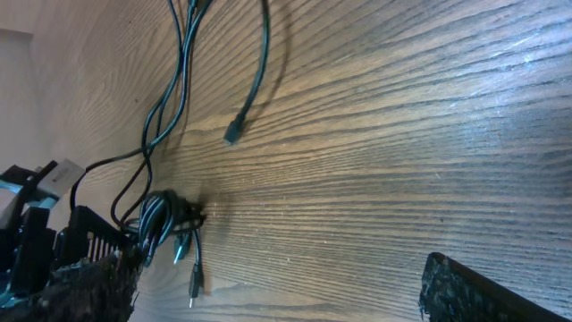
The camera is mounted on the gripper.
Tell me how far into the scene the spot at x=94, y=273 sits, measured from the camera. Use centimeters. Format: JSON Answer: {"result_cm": 7.3}
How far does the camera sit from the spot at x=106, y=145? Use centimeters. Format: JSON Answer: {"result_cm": 47.6}
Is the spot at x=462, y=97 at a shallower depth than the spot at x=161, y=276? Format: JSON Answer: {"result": true}
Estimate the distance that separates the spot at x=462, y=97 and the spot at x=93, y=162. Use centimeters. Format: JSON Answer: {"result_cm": 59.2}
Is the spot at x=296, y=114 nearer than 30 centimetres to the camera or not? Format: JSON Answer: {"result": true}
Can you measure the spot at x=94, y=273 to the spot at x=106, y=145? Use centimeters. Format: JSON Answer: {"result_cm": 47.4}
